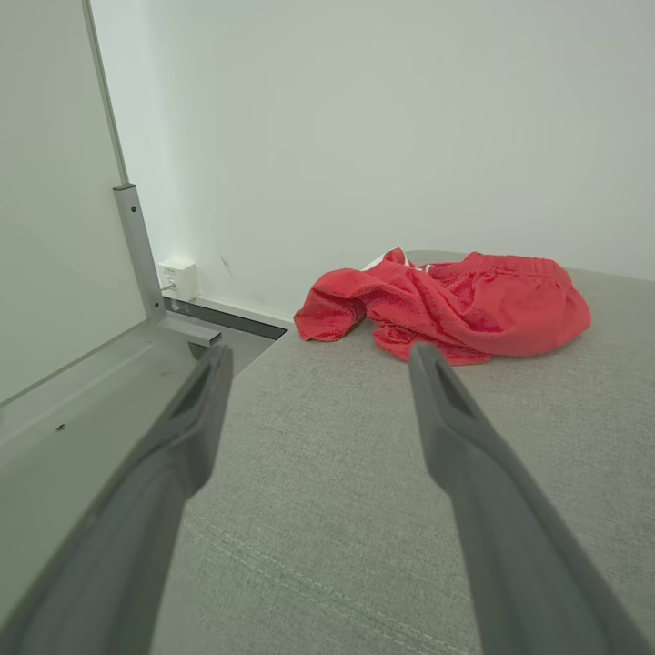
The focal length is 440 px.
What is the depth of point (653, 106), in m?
0.552
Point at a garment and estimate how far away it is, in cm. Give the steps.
Position in the image: (486, 306)
Opposite edges: (305, 300), (589, 314)
Span in pixels = sqrt((589 - 305)^2 + (314 - 300)^2) = 284 px
Physical span: about 24.3 cm
Depth = focal length * physical span / span in pixels = 440 * 24.3 / 284 = 37.6 cm
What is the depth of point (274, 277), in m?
0.986
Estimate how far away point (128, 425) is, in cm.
86.1
